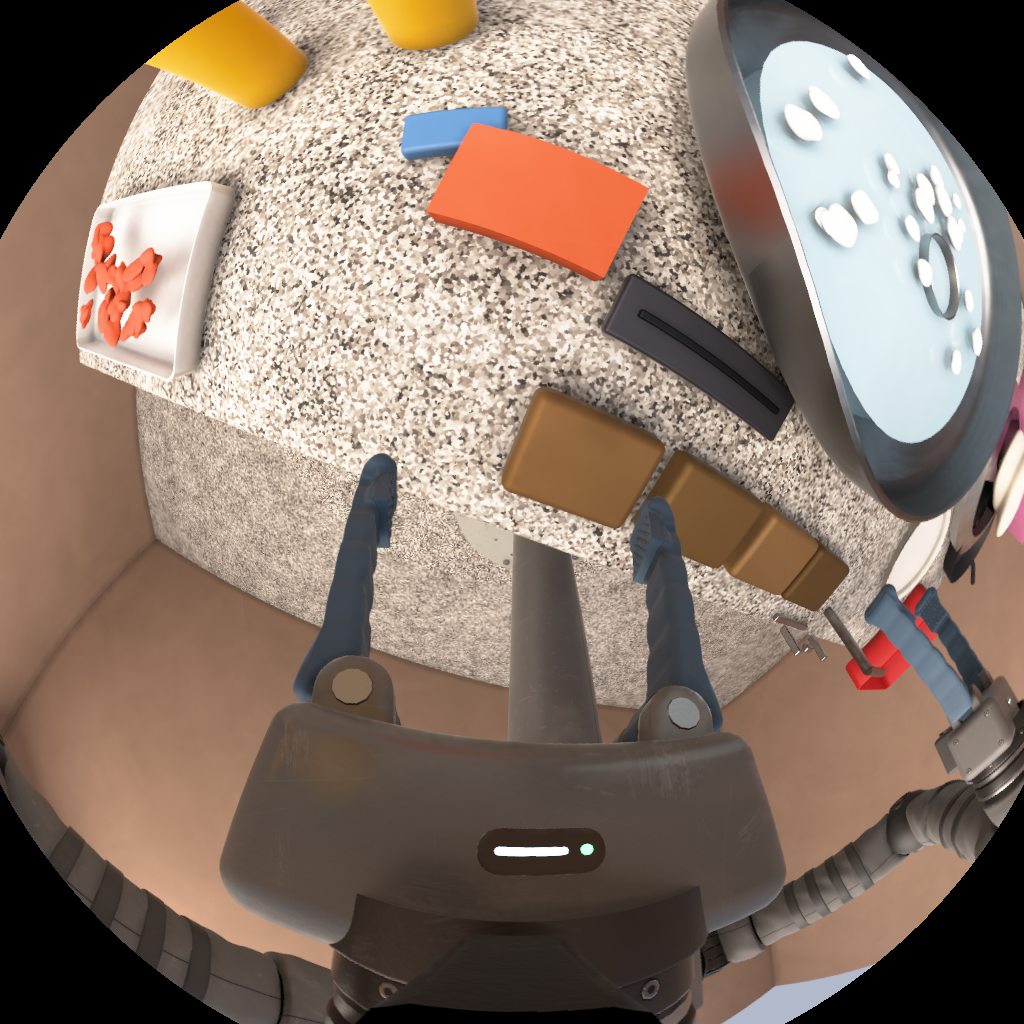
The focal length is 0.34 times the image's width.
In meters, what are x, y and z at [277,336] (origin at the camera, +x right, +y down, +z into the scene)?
(-0.240, -0.180, 0.271)

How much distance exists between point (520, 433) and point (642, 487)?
4.85 inches

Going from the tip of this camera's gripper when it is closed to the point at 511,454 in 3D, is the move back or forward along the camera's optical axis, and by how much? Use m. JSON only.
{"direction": "forward", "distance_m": 0.129}

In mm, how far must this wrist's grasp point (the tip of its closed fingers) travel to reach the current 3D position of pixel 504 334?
182

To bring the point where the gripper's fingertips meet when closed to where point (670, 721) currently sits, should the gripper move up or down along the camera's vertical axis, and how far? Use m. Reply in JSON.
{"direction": "down", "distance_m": 0.054}

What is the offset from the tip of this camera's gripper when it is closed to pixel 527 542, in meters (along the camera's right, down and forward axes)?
(0.033, 0.079, 0.665)

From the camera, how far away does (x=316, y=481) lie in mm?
1132

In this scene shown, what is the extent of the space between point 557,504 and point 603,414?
9.2 centimetres

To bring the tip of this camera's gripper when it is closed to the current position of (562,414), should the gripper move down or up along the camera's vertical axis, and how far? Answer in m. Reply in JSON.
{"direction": "up", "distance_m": 0.074}

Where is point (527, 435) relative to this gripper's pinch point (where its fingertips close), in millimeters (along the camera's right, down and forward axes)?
(9, -58, 111)

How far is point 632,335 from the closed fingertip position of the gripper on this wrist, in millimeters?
188

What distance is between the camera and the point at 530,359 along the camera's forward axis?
11.45 inches

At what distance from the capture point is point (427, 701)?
148.6cm

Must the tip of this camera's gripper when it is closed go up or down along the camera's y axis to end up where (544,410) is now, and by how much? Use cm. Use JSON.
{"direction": "up", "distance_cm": 7.7}

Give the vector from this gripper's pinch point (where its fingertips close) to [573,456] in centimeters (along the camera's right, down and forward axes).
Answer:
(4.9, -4.2, 11.9)

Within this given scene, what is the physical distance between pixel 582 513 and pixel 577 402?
0.104 m

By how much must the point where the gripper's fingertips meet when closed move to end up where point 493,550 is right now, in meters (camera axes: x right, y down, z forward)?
(-0.068, 0.139, 1.031)

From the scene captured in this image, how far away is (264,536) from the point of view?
4.158 feet

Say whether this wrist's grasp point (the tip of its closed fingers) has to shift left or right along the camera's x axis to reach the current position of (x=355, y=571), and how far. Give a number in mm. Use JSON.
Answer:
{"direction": "left", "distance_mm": 52}

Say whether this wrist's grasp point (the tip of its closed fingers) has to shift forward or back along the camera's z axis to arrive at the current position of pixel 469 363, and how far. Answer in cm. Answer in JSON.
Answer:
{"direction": "forward", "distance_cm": 11.7}
